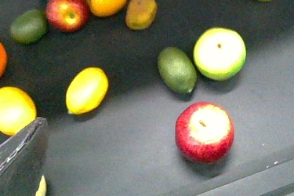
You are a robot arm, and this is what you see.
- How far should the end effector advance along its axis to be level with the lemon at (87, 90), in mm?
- 336 mm
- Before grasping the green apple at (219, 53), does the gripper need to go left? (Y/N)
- N
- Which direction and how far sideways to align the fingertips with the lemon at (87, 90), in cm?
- 11.7 cm left
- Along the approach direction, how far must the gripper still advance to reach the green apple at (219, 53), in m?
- 0.360 m
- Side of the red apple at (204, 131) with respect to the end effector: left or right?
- Right
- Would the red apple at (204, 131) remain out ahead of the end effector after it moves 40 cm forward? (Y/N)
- N
